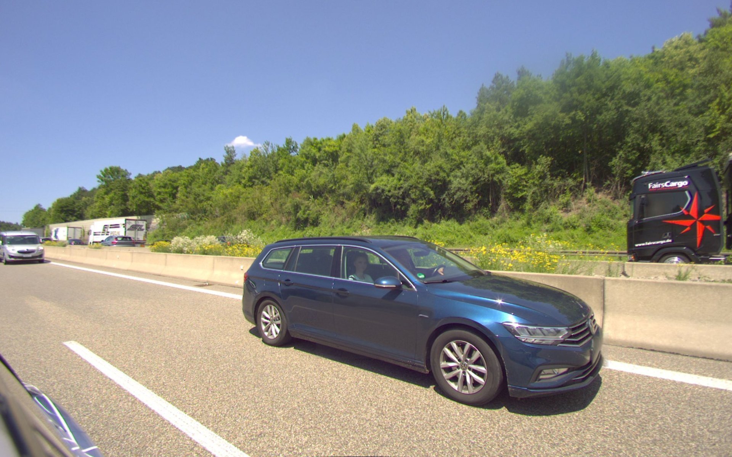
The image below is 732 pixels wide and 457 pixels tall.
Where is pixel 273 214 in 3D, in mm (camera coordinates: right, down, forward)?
(-13762, -1962, 60351)

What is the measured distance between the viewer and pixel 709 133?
1073 inches

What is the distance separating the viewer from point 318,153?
64.7 meters

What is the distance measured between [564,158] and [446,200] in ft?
35.6

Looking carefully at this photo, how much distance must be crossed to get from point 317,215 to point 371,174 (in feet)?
31.8

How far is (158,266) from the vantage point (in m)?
14.5

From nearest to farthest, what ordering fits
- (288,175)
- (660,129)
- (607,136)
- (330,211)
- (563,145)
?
(660,129), (607,136), (563,145), (330,211), (288,175)

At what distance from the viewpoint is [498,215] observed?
3331 centimetres

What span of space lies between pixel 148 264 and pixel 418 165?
28610 mm

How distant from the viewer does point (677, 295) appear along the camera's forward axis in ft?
15.0

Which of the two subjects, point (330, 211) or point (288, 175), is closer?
point (330, 211)

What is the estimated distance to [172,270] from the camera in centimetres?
1365

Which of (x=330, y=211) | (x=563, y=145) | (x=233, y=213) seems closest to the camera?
(x=563, y=145)

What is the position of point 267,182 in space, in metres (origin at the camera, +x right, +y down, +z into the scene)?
(-17.25, -8.14, 70.56)

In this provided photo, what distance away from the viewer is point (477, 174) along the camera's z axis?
3423cm

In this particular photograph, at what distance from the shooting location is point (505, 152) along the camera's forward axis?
37.0m

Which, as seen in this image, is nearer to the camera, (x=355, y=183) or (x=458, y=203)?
(x=458, y=203)

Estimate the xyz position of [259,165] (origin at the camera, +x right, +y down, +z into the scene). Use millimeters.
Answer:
(-18797, -11319, 71066)

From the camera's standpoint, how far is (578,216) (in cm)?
3022

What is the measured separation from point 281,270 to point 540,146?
108ft

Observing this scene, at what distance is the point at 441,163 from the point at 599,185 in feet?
44.8

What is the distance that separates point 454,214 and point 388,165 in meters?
9.54
